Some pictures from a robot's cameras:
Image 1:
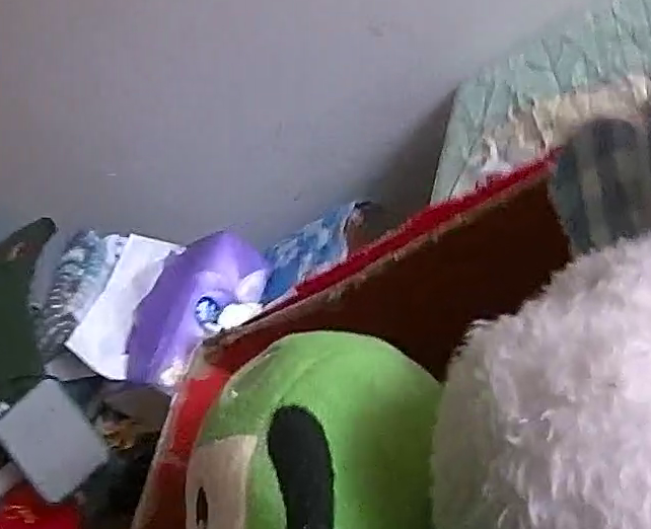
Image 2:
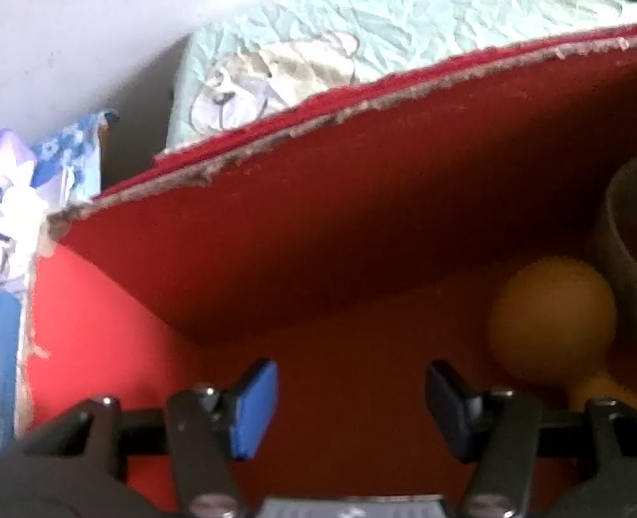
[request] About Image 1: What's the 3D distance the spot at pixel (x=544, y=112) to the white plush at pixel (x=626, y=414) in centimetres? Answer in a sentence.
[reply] The distance from the spot at pixel (x=544, y=112) to the white plush at pixel (x=626, y=414) is 42.3 cm.
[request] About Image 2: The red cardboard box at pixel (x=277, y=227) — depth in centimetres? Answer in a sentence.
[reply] The estimated depth of the red cardboard box at pixel (x=277, y=227) from the camera is 17.7 cm.
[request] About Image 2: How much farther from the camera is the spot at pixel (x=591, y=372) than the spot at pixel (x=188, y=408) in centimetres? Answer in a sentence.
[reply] Relative to the camera, the spot at pixel (x=591, y=372) is deeper than the spot at pixel (x=188, y=408) by 6.6 cm.
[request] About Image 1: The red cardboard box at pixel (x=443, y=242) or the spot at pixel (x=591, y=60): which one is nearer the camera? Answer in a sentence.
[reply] Between the spot at pixel (x=591, y=60) and the red cardboard box at pixel (x=443, y=242), the nearer to the camera turns out to be the red cardboard box at pixel (x=443, y=242).
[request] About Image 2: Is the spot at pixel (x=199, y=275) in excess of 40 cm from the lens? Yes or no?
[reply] No.
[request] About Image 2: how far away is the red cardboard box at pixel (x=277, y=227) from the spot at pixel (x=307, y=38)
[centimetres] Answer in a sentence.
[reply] The vector from the spot at pixel (x=307, y=38) to the red cardboard box at pixel (x=277, y=227) has a length of 29.2 cm.
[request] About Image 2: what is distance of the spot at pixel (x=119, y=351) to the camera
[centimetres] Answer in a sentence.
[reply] The range from the camera to the spot at pixel (x=119, y=351) is 17.5 cm.
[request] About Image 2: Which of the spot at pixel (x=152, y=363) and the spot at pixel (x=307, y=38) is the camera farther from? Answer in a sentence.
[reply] Between the spot at pixel (x=152, y=363) and the spot at pixel (x=307, y=38), the one lying at greater depth is the spot at pixel (x=307, y=38).
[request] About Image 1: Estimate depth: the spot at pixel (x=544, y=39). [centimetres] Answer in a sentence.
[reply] The estimated depth of the spot at pixel (x=544, y=39) from the camera is 55.8 cm.
